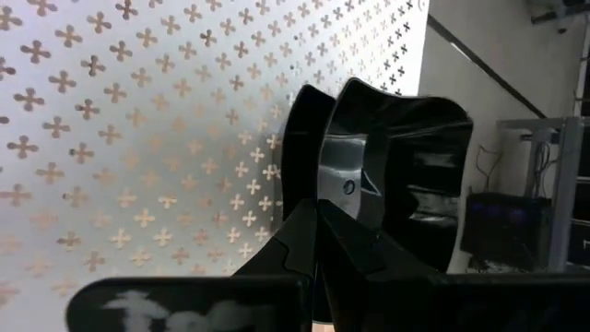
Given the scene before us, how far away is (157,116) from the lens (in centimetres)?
12.2

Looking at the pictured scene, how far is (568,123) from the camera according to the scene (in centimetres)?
218.1

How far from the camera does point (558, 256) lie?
1993mm

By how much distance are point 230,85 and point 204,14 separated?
0.032m

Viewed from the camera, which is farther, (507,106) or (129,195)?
(507,106)

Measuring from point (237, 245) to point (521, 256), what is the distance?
99.11 inches

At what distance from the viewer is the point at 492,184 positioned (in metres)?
2.519

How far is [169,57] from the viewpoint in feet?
0.405

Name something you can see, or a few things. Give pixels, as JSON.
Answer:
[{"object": "dark mini plate", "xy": [405, 175]}]

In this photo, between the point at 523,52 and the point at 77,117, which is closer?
the point at 77,117

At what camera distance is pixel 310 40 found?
0.538ft

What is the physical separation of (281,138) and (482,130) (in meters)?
2.656

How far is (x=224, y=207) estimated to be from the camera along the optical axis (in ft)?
0.466

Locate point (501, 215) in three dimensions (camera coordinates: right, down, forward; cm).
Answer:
(148.2, 36.5, 212.2)

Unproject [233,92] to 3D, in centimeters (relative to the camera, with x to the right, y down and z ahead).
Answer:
(-2.8, -3.3, 14.1)

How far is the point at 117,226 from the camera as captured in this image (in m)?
0.117

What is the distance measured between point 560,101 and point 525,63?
3.559ft

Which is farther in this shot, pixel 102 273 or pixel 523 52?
pixel 523 52
